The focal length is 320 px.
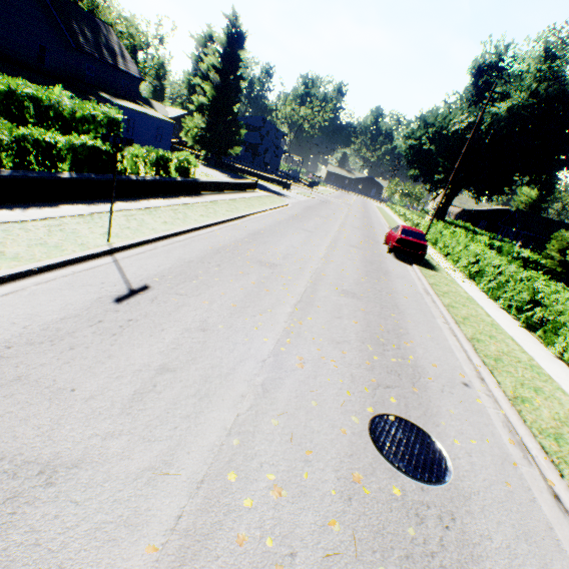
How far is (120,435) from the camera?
128 inches

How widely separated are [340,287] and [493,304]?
319 inches

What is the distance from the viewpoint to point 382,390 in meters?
5.47

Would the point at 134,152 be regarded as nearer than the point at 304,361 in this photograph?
No

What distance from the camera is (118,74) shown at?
34467 mm

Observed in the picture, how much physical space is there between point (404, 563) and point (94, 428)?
3.27 meters

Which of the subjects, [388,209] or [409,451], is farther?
[388,209]

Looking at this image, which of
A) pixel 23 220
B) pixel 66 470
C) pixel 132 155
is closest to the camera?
pixel 66 470

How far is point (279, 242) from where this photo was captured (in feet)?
43.0

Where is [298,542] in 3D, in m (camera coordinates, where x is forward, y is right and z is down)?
(2.83, 0.12, 2.31)

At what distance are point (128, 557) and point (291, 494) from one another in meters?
1.52

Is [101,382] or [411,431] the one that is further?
[411,431]

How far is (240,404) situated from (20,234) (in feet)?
19.9

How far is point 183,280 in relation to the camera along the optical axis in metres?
7.12

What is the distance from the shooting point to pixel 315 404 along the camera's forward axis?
4609 mm

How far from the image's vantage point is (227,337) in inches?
219

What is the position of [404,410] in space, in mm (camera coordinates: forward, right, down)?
(5138, 1909, 2012)

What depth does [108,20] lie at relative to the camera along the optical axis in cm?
3857

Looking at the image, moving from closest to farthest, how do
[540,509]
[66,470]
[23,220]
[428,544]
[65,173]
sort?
[66,470], [428,544], [540,509], [23,220], [65,173]

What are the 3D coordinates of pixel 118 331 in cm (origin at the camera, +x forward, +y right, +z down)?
(482, -253, 71)

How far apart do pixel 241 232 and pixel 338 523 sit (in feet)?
35.7

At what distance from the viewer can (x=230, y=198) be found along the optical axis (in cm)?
1939

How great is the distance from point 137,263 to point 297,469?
5.69 meters
